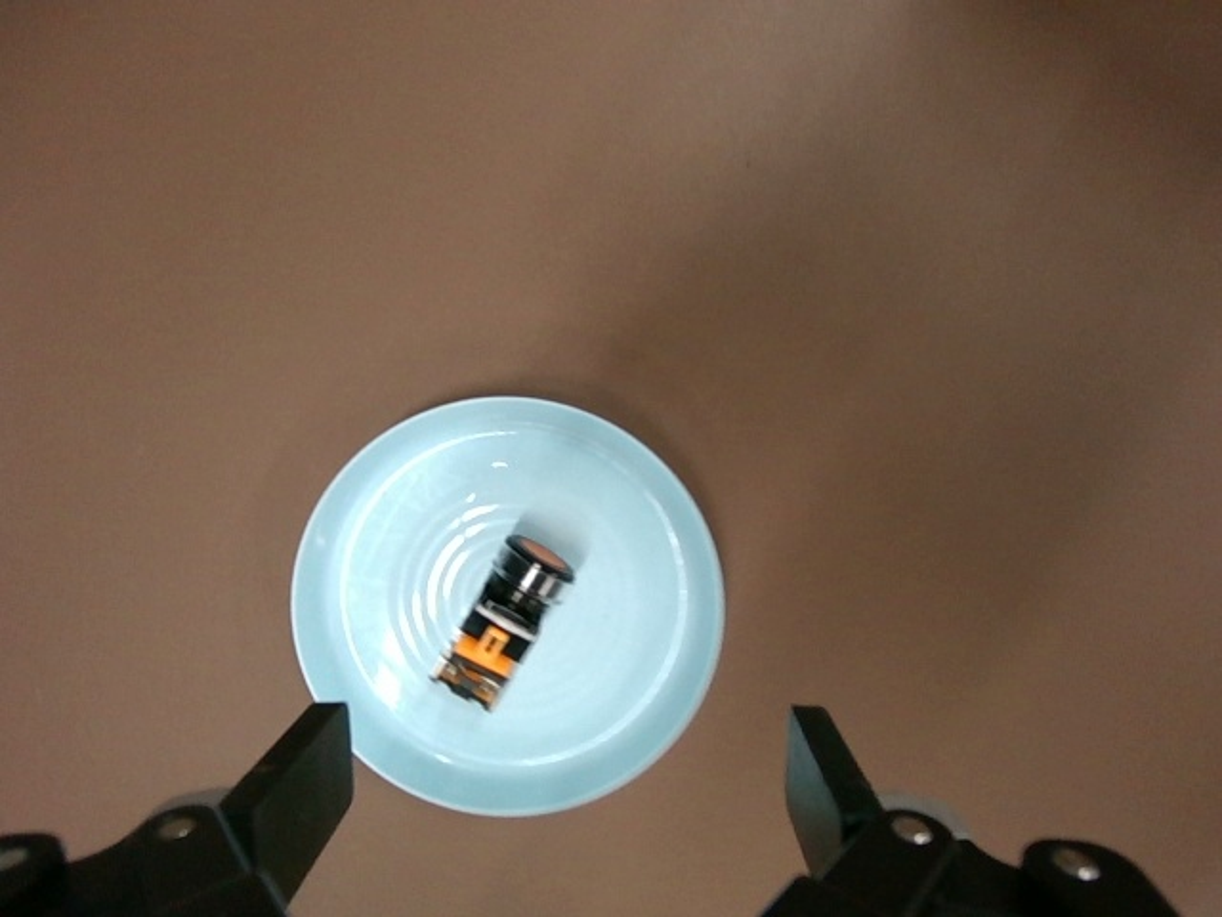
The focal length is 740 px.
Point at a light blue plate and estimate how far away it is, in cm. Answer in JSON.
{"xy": [405, 533], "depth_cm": 32.5}
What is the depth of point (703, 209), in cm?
32.3
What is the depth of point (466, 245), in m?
0.321
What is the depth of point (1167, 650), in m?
0.353
